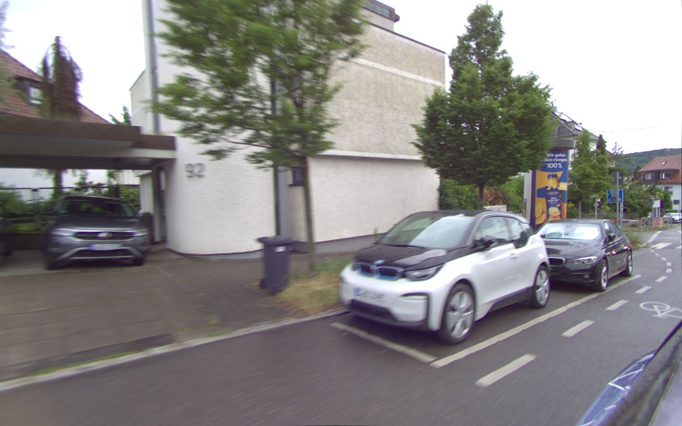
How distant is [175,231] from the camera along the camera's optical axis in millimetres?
9594

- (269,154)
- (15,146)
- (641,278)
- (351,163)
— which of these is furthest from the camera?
(351,163)

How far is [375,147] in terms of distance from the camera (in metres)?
11.8

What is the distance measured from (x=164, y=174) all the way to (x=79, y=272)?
13.1 feet

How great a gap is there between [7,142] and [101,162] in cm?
373

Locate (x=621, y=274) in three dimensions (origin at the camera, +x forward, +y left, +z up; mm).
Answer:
(8856, -7153, -1584)

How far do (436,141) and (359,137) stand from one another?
244cm

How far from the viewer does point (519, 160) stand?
28.9 ft

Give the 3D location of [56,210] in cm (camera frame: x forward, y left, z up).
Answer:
(768, 609, -4)

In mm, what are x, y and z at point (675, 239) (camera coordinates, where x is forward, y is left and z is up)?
(22303, -21420, -1835)

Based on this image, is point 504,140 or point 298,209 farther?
point 298,209

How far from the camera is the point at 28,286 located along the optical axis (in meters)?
5.66

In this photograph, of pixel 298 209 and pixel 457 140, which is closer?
pixel 457 140

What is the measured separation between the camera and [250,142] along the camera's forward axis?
18.5ft

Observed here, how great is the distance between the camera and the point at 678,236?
23.8 meters

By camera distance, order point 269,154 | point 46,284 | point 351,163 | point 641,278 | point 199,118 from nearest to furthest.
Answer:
point 269,154 < point 199,118 < point 46,284 < point 641,278 < point 351,163

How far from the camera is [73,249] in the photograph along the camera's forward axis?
22.1 feet

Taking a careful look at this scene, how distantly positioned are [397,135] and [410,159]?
1243mm

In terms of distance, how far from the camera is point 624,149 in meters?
40.6

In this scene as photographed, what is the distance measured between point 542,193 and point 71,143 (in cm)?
1381

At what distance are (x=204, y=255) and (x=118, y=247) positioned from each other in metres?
2.15

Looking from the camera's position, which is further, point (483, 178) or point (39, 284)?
point (483, 178)

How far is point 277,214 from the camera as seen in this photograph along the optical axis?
36.5ft
